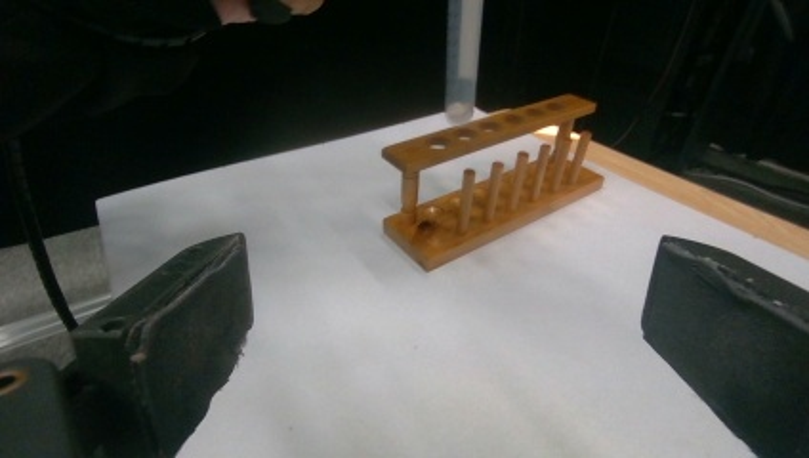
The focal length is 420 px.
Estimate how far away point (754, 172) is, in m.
1.74
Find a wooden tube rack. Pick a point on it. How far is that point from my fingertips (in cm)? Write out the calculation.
Where the fingertips would meet: pixel (436, 260), depth ≈ 11.2 cm
Wooden tube rack: pixel (439, 228), depth ≈ 36.3 cm
Ahead = object depth − fingertip depth = 36.3 − 11.2 = 25.1 cm
Right of the fingertips ≈ 2.3 cm
Down from the fingertips ≈ -1.0 cm
Distance = √(ahead² + right² + down²) = √(25.1² + 2.3² + (-1.0)²) = 25.2 cm
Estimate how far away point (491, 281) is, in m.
0.33
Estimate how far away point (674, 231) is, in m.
0.39
